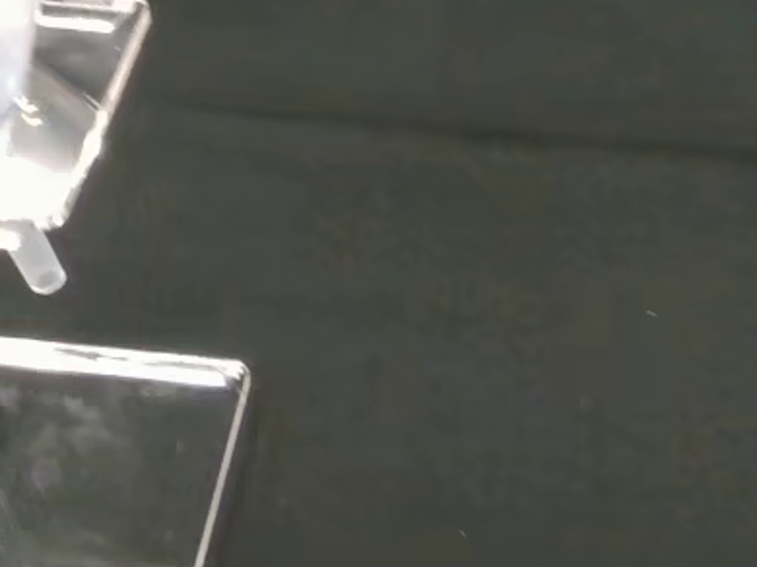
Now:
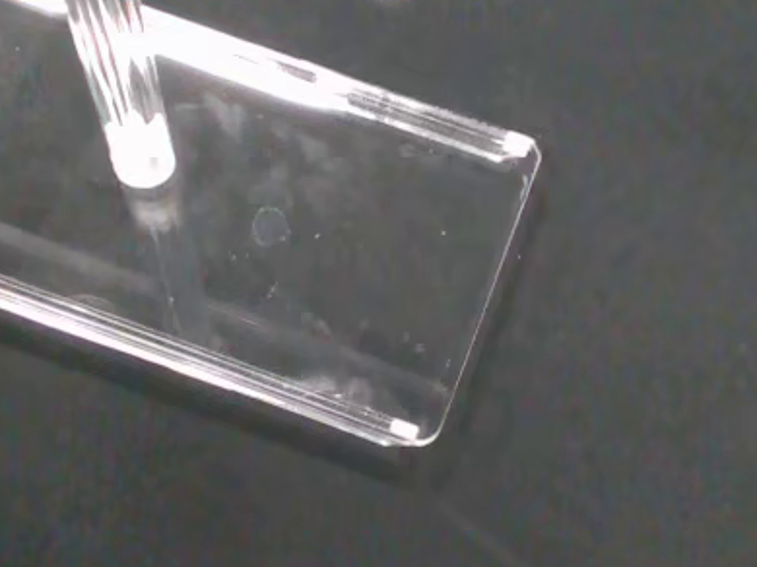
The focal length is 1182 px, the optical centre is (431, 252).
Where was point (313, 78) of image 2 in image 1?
[64, 353]
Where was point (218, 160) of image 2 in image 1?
[3, 431]
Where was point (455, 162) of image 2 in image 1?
[184, 392]
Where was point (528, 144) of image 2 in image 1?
[239, 367]
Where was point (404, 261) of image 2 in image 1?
[156, 474]
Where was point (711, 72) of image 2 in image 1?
[378, 283]
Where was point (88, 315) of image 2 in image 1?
out of view
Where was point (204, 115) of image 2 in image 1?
out of view
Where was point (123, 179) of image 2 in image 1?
out of view
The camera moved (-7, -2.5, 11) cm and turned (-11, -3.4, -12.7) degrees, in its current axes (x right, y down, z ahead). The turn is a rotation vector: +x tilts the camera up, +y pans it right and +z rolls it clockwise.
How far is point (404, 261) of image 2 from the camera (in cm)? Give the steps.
Same point in image 1: (156, 474)
Lens distortion: small
With the camera's turn undone = (156, 474) rotated by (11, 3.4, 12.7) degrees = (215, 189)
Shift in x = 215 - 404 = -189 px
Pixels from centre = 215 - 431 = -216 px
Depth = (focal length * move right - pixels from centre * move ahead) / shift = (1182 * (-7) - (-216) * 11) / (-189) = (-8274 - (-2376)) / (-189) = -5898 / (-189) = 31.2 cm
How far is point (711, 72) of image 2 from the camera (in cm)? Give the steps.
Same point in image 1: (378, 283)
Lens distortion: small
With the camera's turn undone = (378, 283) rotated by (11, 3.4, 12.7) degrees = (467, 51)
Shift in x = 467 - 711 = -244 px
Pixels from centre = 467 - 431 = 36 px
Depth = (focal length * move right - pixels from centre * move ahead) / shift = (1182 * (-7) - 36 * 11) / (-244) = (-8274 - 396) / (-244) = -8670 / (-244) = 35.5 cm
